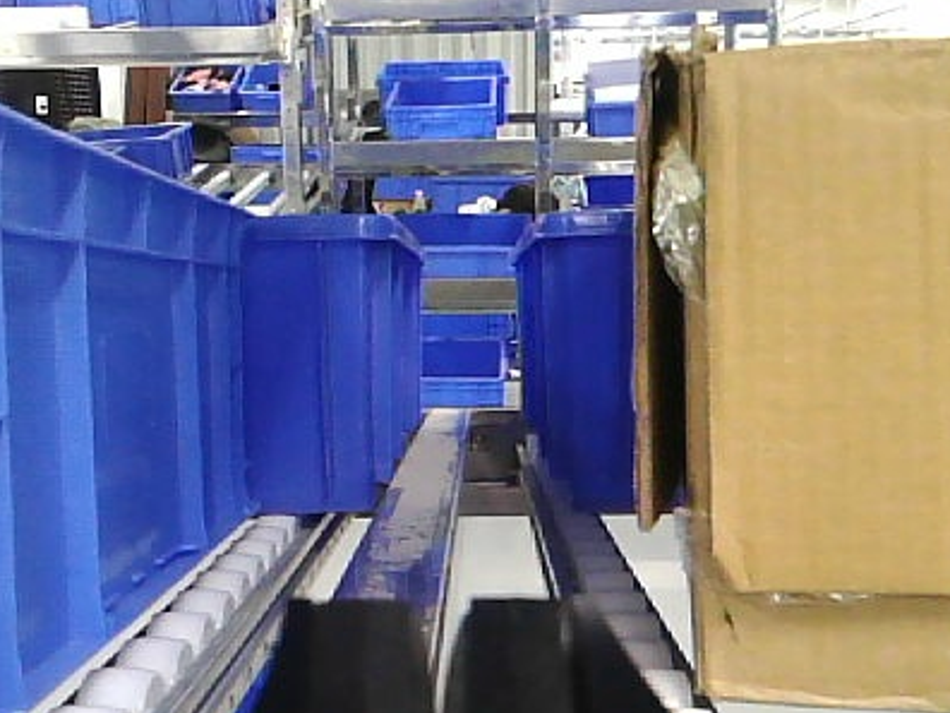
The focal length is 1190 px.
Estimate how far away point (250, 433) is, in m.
0.670
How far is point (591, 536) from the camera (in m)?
0.608
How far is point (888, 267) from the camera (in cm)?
34.9
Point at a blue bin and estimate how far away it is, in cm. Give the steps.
Pixel: (574, 255)
Edges: (574, 214), (574, 500)
Size in the image = 500 - 214 = 286 px
Physical size ≈ 16.2 cm
Depth = focal length · physical size / size in the image = 1190 · 16.2 / 286 = 67.4 cm
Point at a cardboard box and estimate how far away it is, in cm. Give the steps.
Pixel: (936, 423)
Edges: (922, 42), (922, 706)
Size in the image = 706 - 42 = 664 px
Physical size ≈ 19.7 cm
Depth = focal length · physical size / size in the image = 1190 · 19.7 / 664 = 35.3 cm
